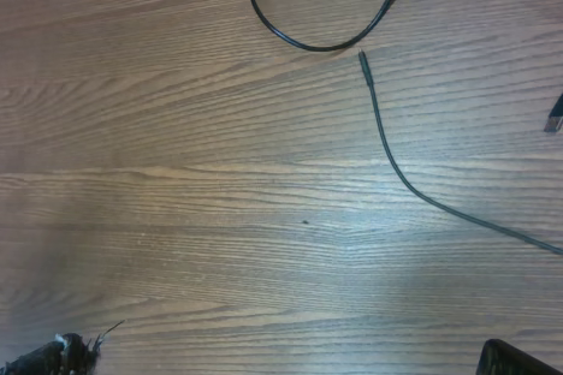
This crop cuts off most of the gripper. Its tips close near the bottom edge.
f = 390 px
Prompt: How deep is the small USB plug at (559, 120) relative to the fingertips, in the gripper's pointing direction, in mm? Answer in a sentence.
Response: The approach-axis offset between the TCP and the small USB plug at (559, 120) is 295 millimetres.

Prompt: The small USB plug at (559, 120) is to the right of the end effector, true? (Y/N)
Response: Y

